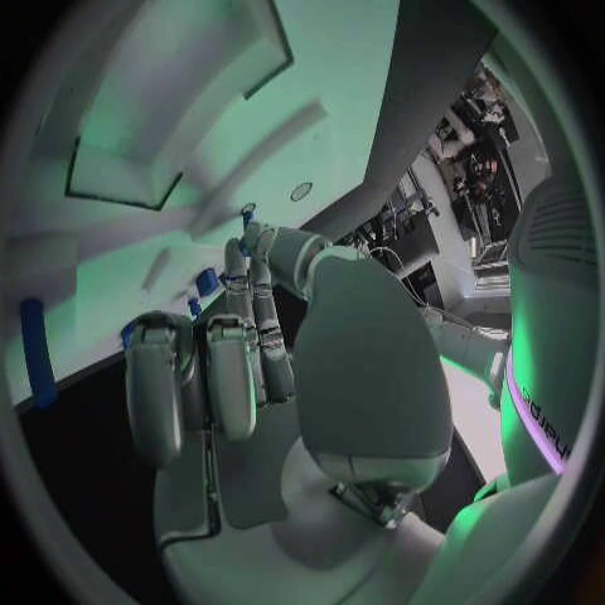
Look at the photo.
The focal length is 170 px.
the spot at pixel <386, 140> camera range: 14 centimeters
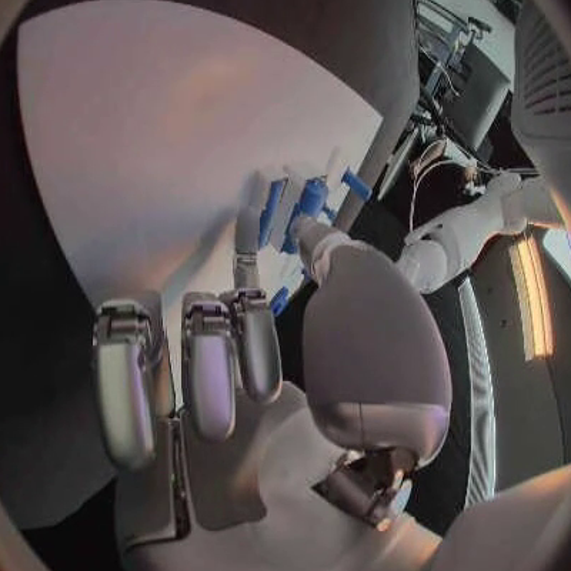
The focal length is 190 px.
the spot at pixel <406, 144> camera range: 120 centimeters
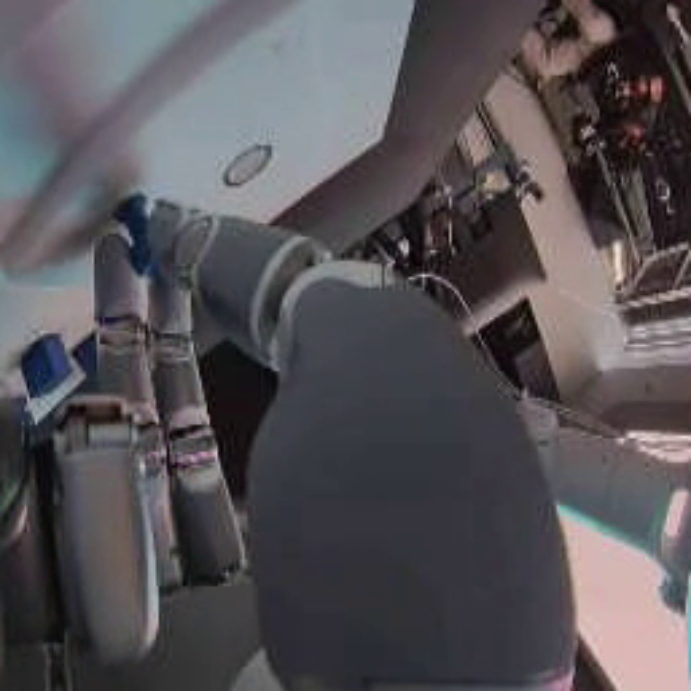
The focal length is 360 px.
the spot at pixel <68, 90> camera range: 5 centimeters
